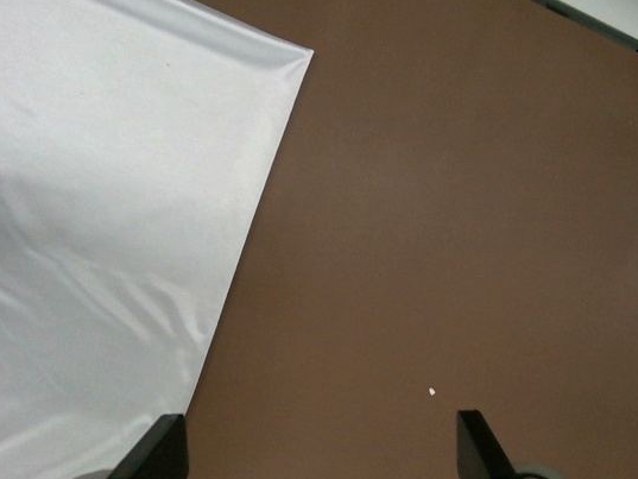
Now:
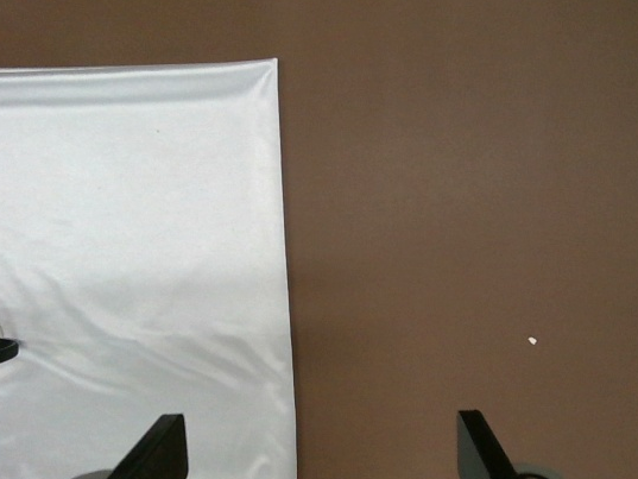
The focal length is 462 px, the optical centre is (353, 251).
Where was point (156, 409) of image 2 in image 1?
[54, 336]
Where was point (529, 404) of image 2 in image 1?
[407, 445]
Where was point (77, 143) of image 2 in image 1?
[76, 38]
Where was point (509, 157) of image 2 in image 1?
[476, 229]
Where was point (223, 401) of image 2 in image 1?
[128, 351]
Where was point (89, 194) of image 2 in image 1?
[68, 95]
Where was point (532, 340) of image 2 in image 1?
[432, 391]
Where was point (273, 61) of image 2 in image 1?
[310, 52]
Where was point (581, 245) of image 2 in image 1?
[502, 326]
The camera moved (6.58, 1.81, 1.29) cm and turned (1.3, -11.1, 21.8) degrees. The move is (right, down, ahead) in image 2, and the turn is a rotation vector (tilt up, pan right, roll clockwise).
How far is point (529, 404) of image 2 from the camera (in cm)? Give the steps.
Same point in image 1: (407, 445)
Lens distortion: small
With the camera's turn undone = (407, 445) rotated by (-1.3, 11.1, -21.8) degrees = (577, 415)
Shift in x = 577 − 529 = 48 px
Pixels from centre = 577 − 353 = 224 px
Depth = (focal length × move right − pixels from centre × move ahead) ÷ shift = (462 × 6.58 − 224 × 1.29) ÷ 48 = (3039.96 − 288.96) ÷ 48 = 2751 ÷ 48 = 57.3 cm
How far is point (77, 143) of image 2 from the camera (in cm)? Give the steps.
Same point in image 1: (76, 38)
Lens distortion: small
With the camera's turn undone = (76, 38) rotated by (-1.3, 11.1, -21.8) degrees = (137, 160)
Shift in x = 137 − 77 = 60 px
Pixels from centre = 137 − 353 = -216 px
Depth = (focal length × move right − pixels from centre × move ahead) ÷ shift = (462 × 6.58 − (-216) × 1.29) ÷ 60 = (3039.96 − (-278.64)) ÷ 60 = 3318.6 ÷ 60 = 55.3 cm
